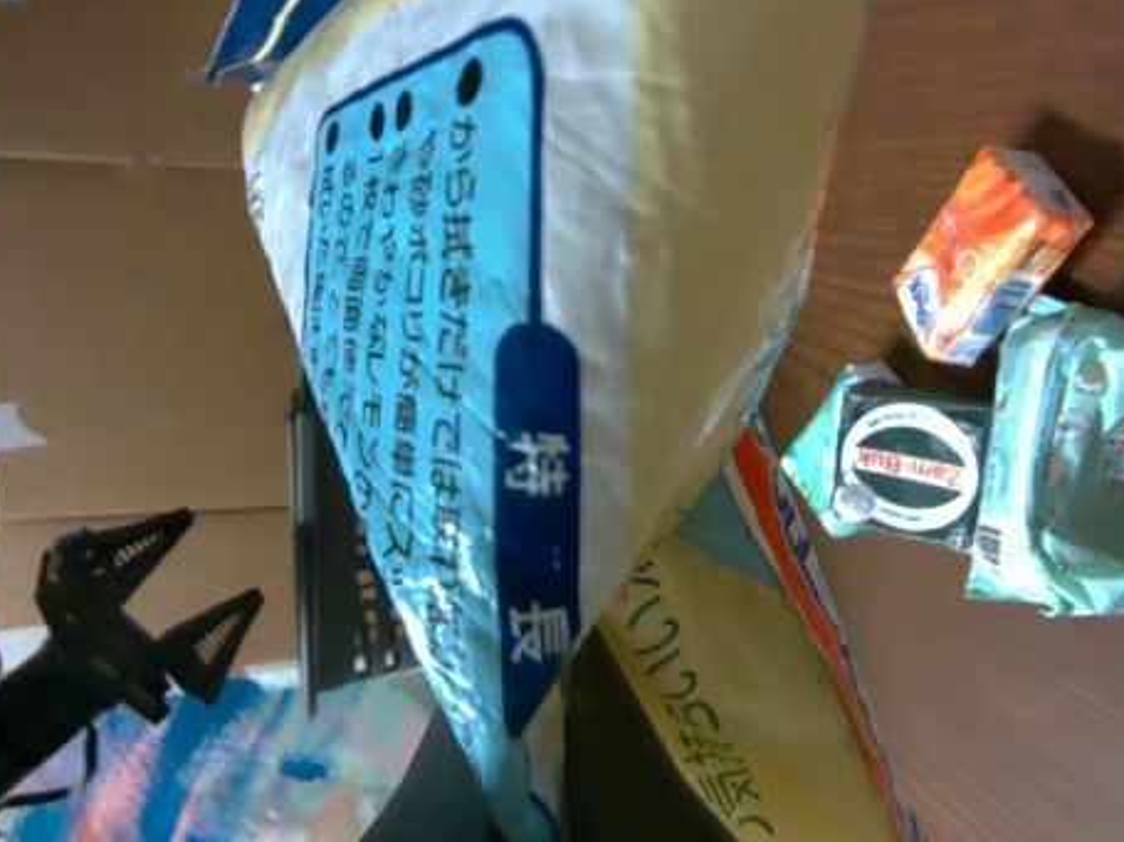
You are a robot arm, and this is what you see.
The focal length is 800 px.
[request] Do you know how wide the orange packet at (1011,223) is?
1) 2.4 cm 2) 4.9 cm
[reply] 2
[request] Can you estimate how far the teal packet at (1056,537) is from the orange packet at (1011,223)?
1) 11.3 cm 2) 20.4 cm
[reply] 1
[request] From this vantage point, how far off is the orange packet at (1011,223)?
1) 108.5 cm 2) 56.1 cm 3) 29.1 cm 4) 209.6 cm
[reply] 3
